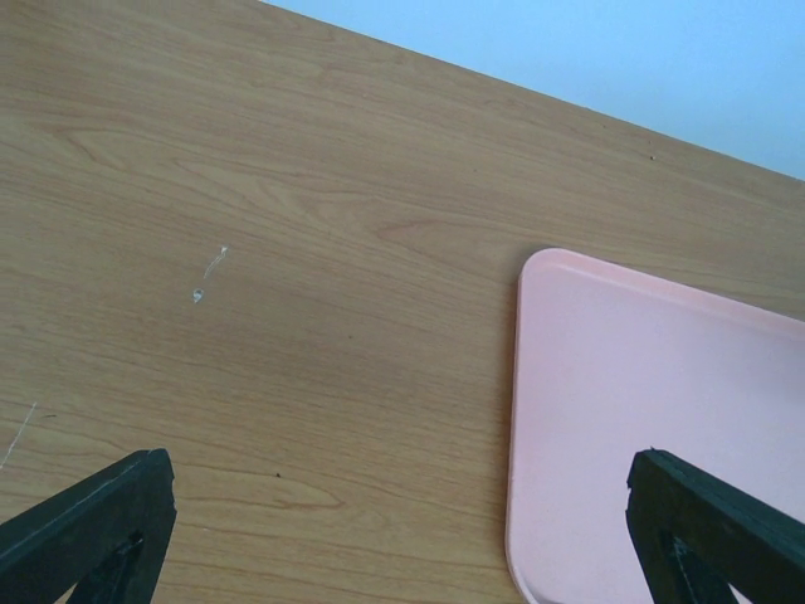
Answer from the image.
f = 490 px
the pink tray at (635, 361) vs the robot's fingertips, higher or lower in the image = higher
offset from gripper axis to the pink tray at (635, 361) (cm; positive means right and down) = 15, 9
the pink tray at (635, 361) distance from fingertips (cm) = 27
